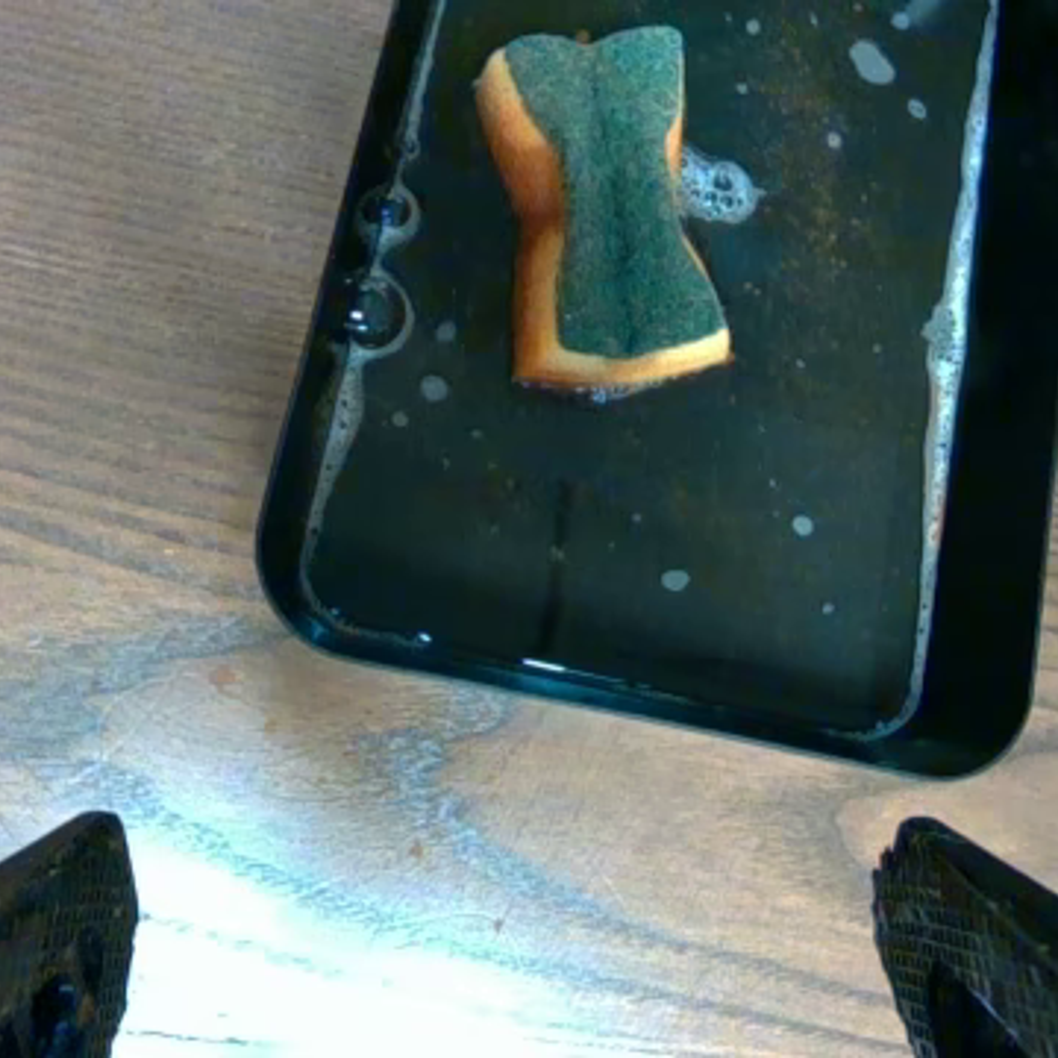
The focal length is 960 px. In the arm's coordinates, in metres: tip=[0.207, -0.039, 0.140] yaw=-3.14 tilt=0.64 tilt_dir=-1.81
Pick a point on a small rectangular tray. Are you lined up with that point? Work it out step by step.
Small rectangular tray: pixel (724, 553)
Where the gripper would land if lowered vertically: (397, 760)
Offset right in the image ≈ 0.086 m
Offset up in the image ≈ 0.055 m
Image right, in the arm's axes = (cos(yaw), sin(yaw)) = (cos(-3.14), sin(-3.14)) = (-1.000, -0.002)
Image up, in the arm's axes = (-sin(yaw), cos(yaw)) = (0.002, -1.000)
Move = offset right · image right + offset up · image up = 0.086 · (-1.000, -0.002) + 0.055 · (0.002, -1.000) = (-0.086, -0.055) m
New position = tip + move = (0.207, -0.039) + (-0.086, -0.055) = (0.121, -0.094) m
Distance to move = √((-0.086)² + (-0.055)²) = 0.102 m
Lined up (within 0.02 m)? 0.102 ≥ 0.02, so no
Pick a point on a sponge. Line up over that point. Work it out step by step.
Sponge: pixel (621, 327)
Where the gripper would land if lowered vertically: (397, 760)
Offset right in the image ≈ 0.050 m
Offset up in the image ≈ 0.107 m
Image right, in the arm's axes = (cos(yaw), sin(yaw)) = (cos(-3.14), sin(-3.14)) = (-1.000, -0.002)
Image up, in the arm's axes = (-sin(yaw), cos(yaw)) = (0.002, -1.000)
Move = offset right · image right + offset up · image up = 0.050 · (-1.000, -0.002) + 0.107 · (0.002, -1.000) = (-0.050, -0.107) m
New position = tip + move = (0.207, -0.039) + (-0.050, -0.107) = (0.157, -0.146) m
Distance to move = √((-0.050)² + (-0.107)²) = 0.118 m
Lined up before moving (within 0.02 m)? 0.118 ≥ 0.02, so no
